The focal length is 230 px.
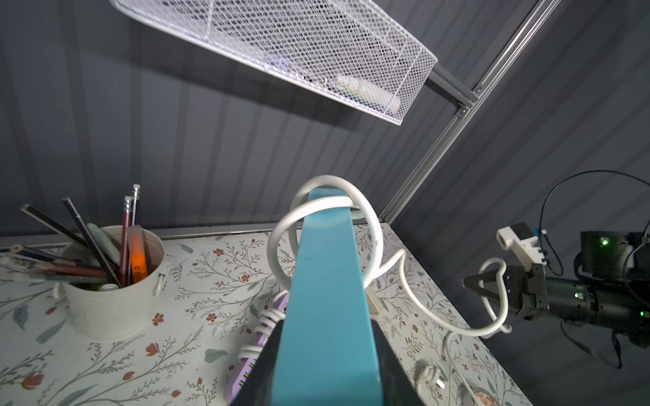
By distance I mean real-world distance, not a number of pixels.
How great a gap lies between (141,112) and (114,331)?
0.905 ft

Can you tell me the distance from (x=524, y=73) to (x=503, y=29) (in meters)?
0.118

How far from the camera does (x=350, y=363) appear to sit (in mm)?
64

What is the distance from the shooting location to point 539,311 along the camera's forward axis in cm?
32.5

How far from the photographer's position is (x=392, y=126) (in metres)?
0.590

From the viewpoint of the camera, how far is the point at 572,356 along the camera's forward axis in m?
0.513

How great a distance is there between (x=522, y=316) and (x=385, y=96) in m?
0.389

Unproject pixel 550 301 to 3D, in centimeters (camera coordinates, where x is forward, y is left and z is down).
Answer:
(33.2, -33.0, 13.6)

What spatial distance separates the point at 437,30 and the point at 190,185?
1.888 feet

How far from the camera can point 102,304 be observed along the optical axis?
0.250 m

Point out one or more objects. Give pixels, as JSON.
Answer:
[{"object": "teal power strip", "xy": [329, 280]}, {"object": "pencil cup", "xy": [113, 280]}, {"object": "white cord", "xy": [282, 228]}]

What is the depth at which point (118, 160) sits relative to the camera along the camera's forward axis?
35.4 cm

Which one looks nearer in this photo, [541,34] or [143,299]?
[143,299]

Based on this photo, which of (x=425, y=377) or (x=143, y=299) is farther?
(x=425, y=377)

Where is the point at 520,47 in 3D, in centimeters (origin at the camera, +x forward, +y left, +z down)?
(57.9, -49.9, -37.1)

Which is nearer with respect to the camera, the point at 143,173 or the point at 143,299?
the point at 143,299

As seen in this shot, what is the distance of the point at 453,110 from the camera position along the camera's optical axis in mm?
672

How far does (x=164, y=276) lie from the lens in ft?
0.966
